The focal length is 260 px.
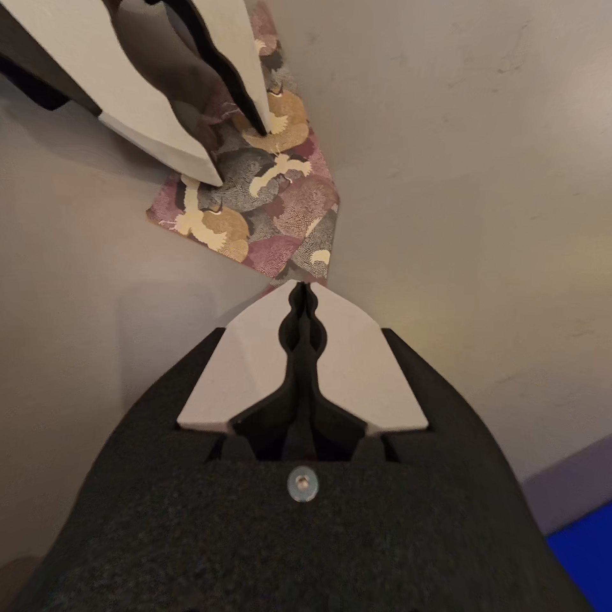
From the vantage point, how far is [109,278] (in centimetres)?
14.3

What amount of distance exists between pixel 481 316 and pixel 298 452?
130 mm

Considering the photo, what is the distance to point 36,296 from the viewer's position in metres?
0.140

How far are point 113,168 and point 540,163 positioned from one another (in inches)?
10.09

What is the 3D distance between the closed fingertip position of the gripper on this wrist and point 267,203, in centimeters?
5.5

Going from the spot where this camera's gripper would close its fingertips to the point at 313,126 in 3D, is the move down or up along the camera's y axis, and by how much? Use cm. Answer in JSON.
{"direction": "up", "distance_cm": 9.8}

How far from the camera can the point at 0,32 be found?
8.0 centimetres

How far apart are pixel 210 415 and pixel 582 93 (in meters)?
0.277

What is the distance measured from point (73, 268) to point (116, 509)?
14.5 centimetres

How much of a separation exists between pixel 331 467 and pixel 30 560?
0.189 meters

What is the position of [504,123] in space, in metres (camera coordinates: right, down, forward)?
(0.124, -0.114, 0.160)

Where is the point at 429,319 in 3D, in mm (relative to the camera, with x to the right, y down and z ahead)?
(71, 8, 149)

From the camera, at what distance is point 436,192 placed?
15.5 centimetres

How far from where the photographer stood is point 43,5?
0.082 metres

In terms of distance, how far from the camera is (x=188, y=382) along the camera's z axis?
0.073 metres

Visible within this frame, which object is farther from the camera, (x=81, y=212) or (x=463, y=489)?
(x=81, y=212)

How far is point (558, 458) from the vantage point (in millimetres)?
145

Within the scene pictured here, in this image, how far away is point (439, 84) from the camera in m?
0.161

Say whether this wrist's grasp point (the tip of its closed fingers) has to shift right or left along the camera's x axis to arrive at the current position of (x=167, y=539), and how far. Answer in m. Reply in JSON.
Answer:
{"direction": "left", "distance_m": 0.022}

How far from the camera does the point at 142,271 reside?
0.144 m

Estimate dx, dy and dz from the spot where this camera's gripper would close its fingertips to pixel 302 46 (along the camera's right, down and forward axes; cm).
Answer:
(-0.1, -15.0, 1.6)

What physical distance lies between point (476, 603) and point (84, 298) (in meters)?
0.186

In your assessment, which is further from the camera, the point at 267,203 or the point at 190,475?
the point at 267,203

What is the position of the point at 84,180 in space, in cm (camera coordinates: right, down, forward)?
(-12.6, -7.2, 14.7)

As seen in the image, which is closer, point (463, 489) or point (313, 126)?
point (463, 489)
